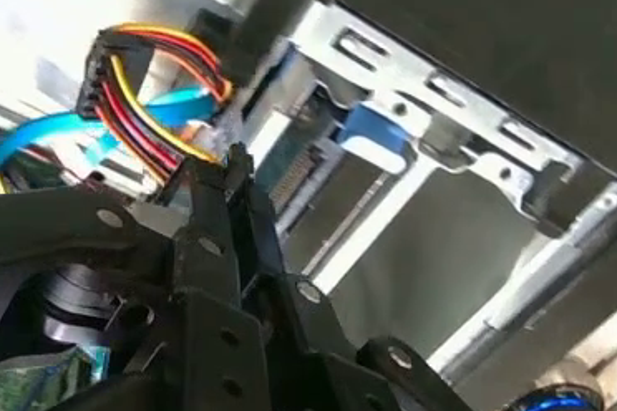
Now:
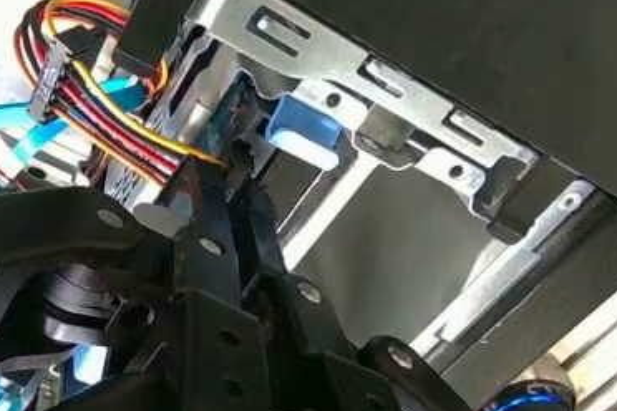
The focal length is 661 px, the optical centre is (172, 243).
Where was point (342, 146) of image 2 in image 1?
[406, 151]
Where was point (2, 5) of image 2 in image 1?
[72, 20]
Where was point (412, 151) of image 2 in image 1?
[464, 155]
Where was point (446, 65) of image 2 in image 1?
[504, 80]
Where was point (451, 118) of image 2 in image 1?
[506, 126]
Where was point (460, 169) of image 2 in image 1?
[508, 172]
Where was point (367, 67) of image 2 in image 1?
[434, 80]
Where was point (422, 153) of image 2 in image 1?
[473, 157]
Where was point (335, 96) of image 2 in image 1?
[401, 106]
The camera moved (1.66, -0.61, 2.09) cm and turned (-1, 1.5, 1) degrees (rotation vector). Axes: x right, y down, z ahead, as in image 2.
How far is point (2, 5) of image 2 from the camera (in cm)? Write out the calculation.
Same point in image 1: (72, 20)
Lens distortion: small
With the camera's turn undone = (72, 20) rotated by (1, -1.5, -1) degrees = (50, 8)
Shift in x = 50 - 2 = 48 px
Pixels from centre = 50 - 172 = -122 px
Depth = (focal length * move right - pixels from centre * move ahead) / shift = (661 * 1.66 - (-122) * 2.09) / 48 = (1097.26 - (-254.98)) / 48 = 1352.24 / 48 = 28.2 cm
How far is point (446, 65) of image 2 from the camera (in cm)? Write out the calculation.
Same point in image 1: (504, 80)
Lens distortion: small
With the camera's turn undone = (504, 80) rotated by (1, -1.5, -1) degrees = (481, 64)
Shift in x = 481 - 446 = 35 px
Pixels from centre = 481 - 172 = 309 px
Depth = (focal length * move right - pixels from centre * move ahead) / shift = (661 * 1.66 - 309 * 2.09) / 35 = (1097.26 - 645.81) / 35 = 451.45 / 35 = 12.9 cm
